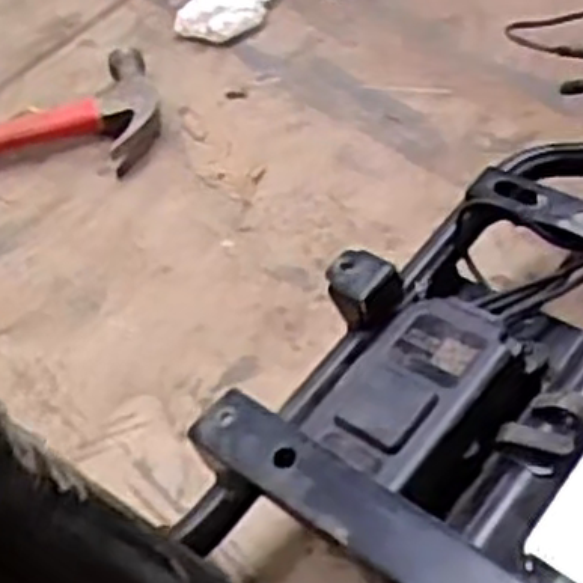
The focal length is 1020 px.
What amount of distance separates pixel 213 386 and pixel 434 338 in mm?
142

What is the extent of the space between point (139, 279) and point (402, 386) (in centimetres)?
21.4

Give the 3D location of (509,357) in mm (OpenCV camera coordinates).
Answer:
(93, 28, 437)

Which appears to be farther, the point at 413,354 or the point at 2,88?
the point at 2,88

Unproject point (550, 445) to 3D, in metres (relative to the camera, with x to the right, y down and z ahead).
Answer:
(0.104, 0.061, 0.413)

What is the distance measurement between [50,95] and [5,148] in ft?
0.210

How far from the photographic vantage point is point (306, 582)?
0.476 meters

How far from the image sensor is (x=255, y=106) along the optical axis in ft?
2.231

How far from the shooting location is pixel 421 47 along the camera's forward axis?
707 mm

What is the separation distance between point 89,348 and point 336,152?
0.658 feet

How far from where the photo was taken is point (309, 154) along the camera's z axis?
2.124 ft

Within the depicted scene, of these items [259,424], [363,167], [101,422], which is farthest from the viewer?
[363,167]

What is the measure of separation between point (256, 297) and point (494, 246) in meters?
0.139

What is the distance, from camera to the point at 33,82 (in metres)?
0.714

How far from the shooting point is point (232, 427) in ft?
1.418

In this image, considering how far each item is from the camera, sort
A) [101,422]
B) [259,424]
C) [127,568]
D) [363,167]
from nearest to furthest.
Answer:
[127,568], [259,424], [101,422], [363,167]

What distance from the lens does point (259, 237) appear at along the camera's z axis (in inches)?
23.86

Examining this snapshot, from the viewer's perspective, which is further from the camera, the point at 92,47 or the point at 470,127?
the point at 92,47

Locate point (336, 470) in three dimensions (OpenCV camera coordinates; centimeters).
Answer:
(1.8, 6.9, 40.5)

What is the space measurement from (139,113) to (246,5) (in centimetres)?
14.3

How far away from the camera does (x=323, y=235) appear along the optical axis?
1.985 ft

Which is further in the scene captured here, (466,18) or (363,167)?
(466,18)

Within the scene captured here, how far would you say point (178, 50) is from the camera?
724 mm
